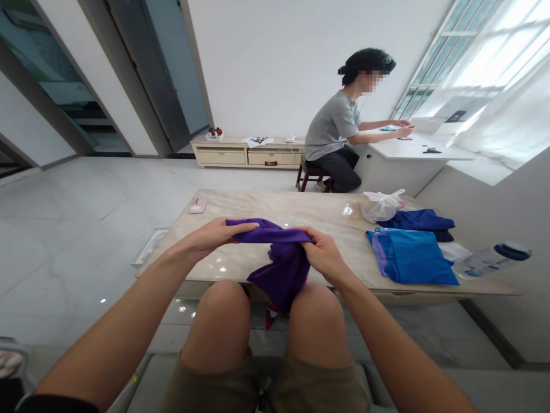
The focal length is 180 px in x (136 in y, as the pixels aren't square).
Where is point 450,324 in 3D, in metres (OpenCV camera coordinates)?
(0.860, 0.772, 0.920)

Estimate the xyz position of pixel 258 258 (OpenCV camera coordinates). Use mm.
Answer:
(-62, 263, 669)

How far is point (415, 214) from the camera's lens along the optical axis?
2.946 ft

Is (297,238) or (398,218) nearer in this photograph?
(297,238)

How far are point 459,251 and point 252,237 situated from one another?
0.895 m

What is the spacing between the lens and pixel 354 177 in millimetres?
1328

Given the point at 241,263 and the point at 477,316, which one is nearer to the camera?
the point at 241,263

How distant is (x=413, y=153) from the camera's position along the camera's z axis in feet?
3.606

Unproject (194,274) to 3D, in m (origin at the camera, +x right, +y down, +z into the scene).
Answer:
(-1.223, 1.371, 2.645)

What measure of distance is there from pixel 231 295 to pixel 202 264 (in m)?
2.740

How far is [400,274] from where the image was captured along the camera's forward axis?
2.079 ft

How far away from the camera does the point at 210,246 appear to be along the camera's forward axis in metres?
0.291

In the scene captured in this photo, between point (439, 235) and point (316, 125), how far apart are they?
1101mm

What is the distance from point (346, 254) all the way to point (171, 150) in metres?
3.229

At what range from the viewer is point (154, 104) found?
7.431 ft

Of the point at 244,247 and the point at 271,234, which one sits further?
the point at 244,247

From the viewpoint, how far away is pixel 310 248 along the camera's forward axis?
0.328m

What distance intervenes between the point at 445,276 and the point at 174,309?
1.236 metres

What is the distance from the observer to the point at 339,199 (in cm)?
105.6

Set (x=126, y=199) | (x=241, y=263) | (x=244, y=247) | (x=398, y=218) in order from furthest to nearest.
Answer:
(x=126, y=199), (x=398, y=218), (x=244, y=247), (x=241, y=263)

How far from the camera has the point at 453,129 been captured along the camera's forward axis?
1.841 m

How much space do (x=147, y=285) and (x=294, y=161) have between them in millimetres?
2219

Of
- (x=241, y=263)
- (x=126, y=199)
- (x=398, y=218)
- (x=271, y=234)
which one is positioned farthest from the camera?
(x=126, y=199)
